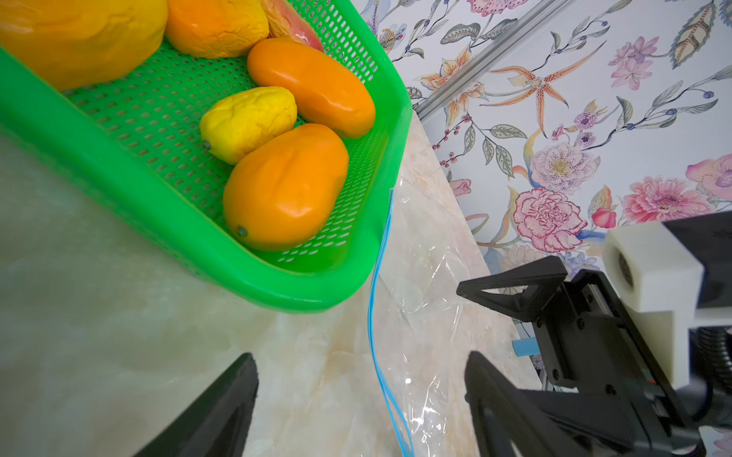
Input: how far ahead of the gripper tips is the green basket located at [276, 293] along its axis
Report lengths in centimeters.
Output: about 1.8 centimeters
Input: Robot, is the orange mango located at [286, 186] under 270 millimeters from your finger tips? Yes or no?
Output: yes
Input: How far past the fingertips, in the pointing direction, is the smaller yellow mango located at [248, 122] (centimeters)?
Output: about 13.5 centimeters
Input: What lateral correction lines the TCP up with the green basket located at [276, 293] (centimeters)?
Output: left: 3.4 centimeters
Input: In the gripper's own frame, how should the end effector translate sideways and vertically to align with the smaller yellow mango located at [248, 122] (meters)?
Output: left: 0.083 meters, up: 0.065 meters
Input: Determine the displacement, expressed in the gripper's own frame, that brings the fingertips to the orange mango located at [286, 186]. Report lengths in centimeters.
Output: left: 4.8 centimeters, up: 3.4 centimeters, forward: 9.2 centimeters
